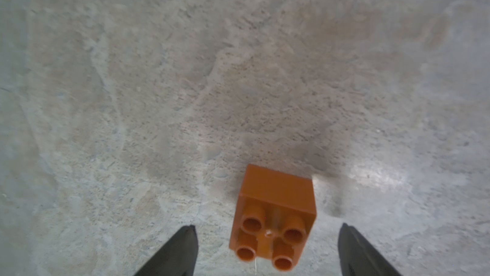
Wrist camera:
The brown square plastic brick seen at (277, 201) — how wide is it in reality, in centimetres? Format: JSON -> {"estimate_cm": 3.0}
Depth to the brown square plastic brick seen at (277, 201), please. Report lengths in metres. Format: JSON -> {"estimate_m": 0.079}
